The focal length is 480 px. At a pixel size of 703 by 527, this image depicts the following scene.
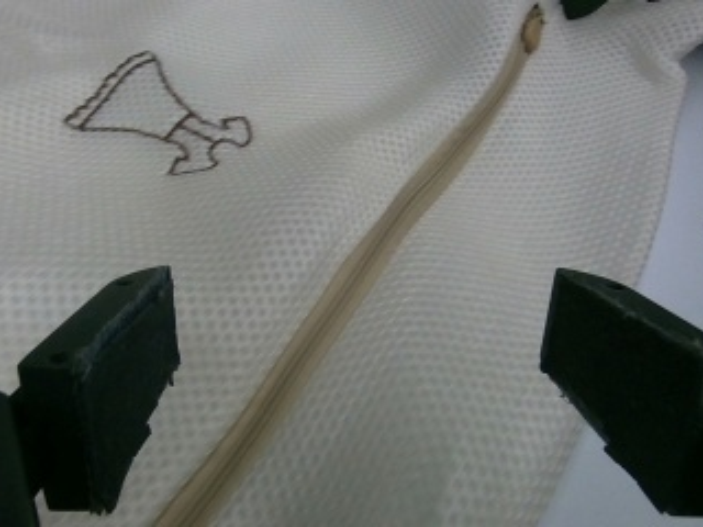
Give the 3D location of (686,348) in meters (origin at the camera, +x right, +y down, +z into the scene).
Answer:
(0.050, 0.013, 0.074)

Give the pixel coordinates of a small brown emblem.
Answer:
(159,121)

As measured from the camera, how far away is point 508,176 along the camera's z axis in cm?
21.6

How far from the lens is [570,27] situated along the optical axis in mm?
258

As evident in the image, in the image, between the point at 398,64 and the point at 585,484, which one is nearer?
the point at 585,484

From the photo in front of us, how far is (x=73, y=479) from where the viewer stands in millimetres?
61

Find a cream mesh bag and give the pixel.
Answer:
[293, 165]

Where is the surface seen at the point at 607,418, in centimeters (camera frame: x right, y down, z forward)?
(4.6, 2.8, 9.0)

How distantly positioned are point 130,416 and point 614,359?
82 millimetres

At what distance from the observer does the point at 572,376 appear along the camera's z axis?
0.318ft

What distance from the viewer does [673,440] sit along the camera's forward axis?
0.078 m

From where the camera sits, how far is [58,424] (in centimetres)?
5.9

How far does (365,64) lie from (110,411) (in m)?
0.225

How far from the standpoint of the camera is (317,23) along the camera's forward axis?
260 millimetres

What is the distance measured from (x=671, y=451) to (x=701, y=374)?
0.015 metres

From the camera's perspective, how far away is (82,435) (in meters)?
0.060

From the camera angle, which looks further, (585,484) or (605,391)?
(585,484)

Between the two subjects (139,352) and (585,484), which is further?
(585,484)

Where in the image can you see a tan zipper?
[370, 273]
